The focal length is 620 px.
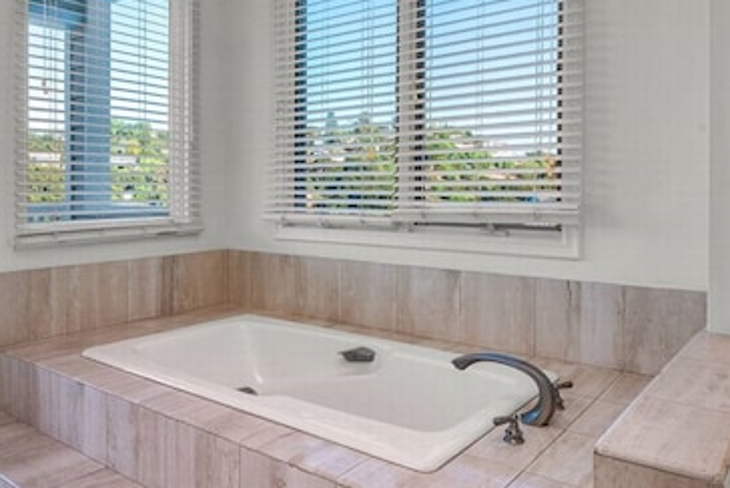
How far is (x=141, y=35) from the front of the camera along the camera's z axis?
2.79m

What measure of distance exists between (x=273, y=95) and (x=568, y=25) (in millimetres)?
1431

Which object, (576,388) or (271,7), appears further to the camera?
(271,7)

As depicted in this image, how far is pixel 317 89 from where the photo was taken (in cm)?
287

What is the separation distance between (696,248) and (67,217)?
2.37m

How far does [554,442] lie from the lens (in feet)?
5.33

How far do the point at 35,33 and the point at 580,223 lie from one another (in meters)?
2.24

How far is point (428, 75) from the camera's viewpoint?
2.52 m

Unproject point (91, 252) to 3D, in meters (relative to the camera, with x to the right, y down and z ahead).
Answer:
(-1.22, 0.03, 2.64)

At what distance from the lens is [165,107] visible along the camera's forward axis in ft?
9.59

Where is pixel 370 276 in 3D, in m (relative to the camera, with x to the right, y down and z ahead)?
(0.01, 0.14, 2.76)

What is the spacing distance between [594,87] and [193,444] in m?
1.74

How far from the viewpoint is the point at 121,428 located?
1819 millimetres

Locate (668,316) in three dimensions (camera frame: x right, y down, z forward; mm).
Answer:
(978, 228, 2133)

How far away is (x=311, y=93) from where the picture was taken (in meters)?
2.90

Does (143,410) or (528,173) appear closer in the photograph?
(143,410)

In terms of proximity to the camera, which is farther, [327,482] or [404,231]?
[404,231]

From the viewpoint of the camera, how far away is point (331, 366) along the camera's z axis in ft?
8.20

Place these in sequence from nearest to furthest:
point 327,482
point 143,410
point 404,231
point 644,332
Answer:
1. point 327,482
2. point 143,410
3. point 644,332
4. point 404,231

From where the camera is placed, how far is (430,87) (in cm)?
252

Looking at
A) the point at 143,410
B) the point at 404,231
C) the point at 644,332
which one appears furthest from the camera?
the point at 404,231

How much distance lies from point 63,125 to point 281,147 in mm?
1010

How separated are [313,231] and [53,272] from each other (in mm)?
1171
